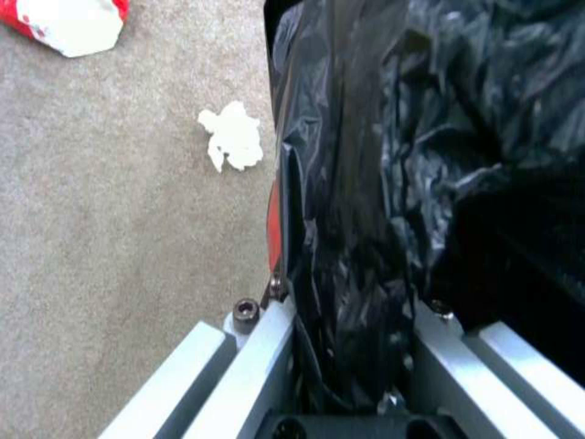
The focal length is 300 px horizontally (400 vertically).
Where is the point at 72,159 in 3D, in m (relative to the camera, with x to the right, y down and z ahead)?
(-0.254, -0.049, 0.346)

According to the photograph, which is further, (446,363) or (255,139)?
(255,139)

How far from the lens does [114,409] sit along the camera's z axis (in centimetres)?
29.2

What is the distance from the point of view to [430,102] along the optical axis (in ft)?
0.22

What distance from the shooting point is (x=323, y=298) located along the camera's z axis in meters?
0.08

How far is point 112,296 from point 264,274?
177mm

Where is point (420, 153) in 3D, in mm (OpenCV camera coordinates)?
(31, -11, 70)

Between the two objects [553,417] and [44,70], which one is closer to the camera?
[553,417]

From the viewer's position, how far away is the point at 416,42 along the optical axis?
65 mm

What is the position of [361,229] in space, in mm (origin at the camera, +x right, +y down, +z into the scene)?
(18, 2, 72)

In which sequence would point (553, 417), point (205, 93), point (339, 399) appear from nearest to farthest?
point (553, 417) → point (339, 399) → point (205, 93)

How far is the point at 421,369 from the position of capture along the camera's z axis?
7.7 cm

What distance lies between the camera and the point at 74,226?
1.067ft

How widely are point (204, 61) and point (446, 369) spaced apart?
486mm

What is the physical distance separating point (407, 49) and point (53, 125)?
1.373 ft

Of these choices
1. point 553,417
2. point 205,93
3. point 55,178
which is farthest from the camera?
point 205,93

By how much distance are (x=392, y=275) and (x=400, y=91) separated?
3.2cm

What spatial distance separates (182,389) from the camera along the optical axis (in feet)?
0.22

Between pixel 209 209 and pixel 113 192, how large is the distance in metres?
0.11

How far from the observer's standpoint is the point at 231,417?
61 millimetres

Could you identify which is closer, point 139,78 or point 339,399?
point 339,399

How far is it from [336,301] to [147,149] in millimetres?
374

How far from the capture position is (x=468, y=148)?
0.234 feet
